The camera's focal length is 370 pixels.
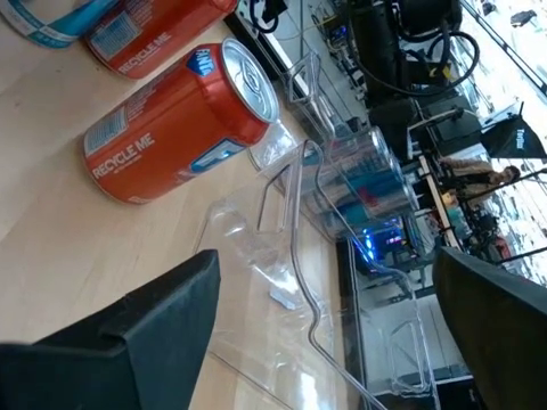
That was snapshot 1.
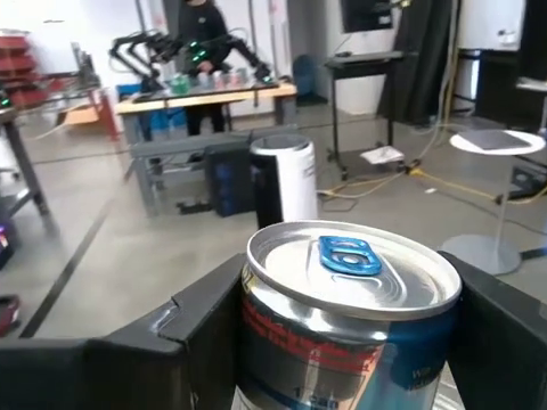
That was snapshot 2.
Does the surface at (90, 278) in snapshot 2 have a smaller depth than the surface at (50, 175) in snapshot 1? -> No
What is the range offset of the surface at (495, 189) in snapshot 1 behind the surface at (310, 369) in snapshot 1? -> Roughly 117.4 inches
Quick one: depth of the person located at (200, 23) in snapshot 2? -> Roughly 110.0 inches
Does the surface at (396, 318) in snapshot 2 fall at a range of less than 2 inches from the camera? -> No
